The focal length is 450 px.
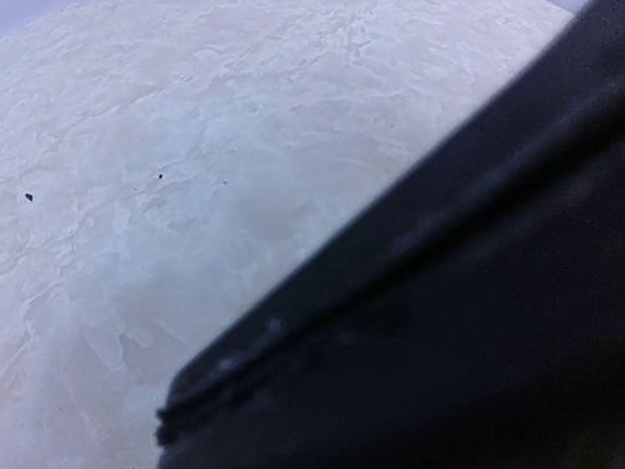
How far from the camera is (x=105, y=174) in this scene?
0.191m

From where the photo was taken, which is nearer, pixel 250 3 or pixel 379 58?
pixel 379 58

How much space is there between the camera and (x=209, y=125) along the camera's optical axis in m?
0.215

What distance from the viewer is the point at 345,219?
179mm

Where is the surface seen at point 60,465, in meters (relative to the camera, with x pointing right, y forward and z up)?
(-0.078, 0.109, -0.071)

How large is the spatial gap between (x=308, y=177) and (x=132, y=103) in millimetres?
115

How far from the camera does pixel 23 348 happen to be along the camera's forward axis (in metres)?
0.133

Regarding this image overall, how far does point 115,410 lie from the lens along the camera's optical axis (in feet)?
0.404

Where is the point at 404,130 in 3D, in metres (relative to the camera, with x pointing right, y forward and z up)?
(0.047, 0.221, 0.054)

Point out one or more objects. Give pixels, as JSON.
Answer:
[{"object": "blurred dark mass", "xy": [509, 369]}]

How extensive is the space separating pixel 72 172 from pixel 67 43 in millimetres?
166

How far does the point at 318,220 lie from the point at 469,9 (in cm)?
30.3

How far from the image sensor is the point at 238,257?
16.4cm

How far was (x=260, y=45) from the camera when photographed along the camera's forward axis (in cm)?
27.4

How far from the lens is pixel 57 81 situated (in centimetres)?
24.6

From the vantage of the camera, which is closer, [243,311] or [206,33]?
[243,311]

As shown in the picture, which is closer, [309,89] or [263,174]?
[263,174]

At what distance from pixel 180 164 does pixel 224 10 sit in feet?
0.608
